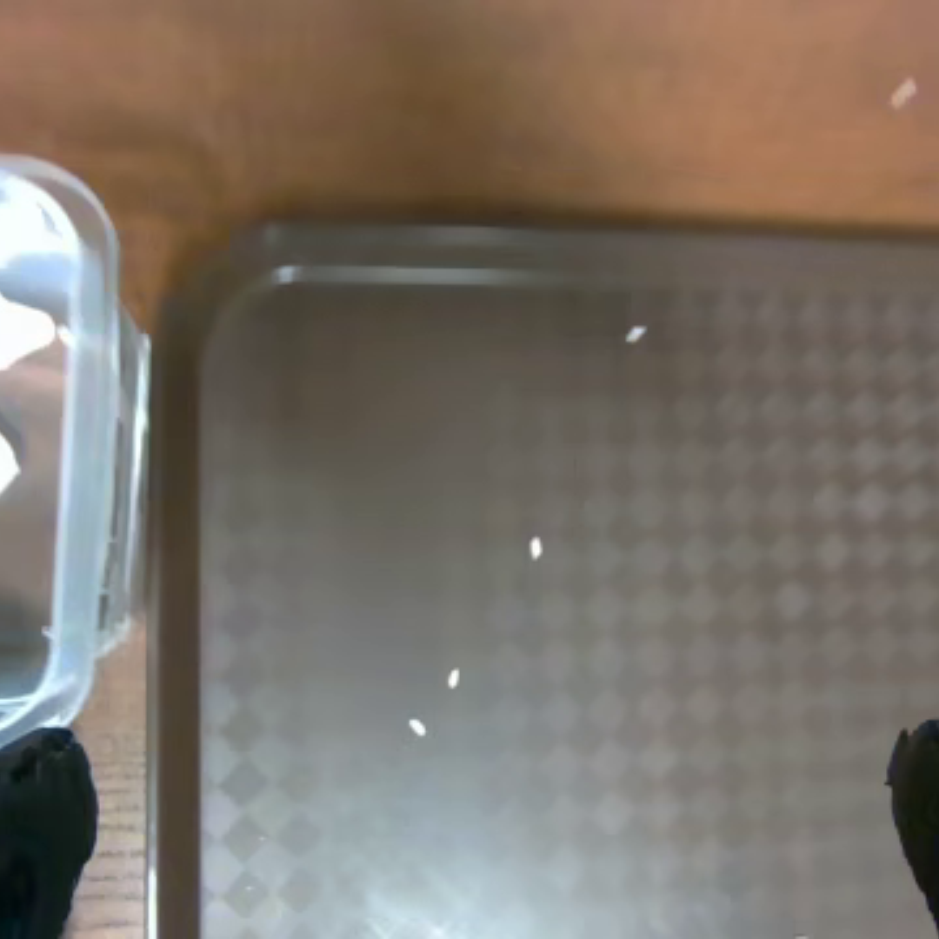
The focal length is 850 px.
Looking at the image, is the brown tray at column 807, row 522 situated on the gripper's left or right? right
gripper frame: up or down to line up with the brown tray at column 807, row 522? down
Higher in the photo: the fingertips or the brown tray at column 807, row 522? the brown tray at column 807, row 522
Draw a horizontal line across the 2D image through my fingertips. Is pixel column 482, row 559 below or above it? above
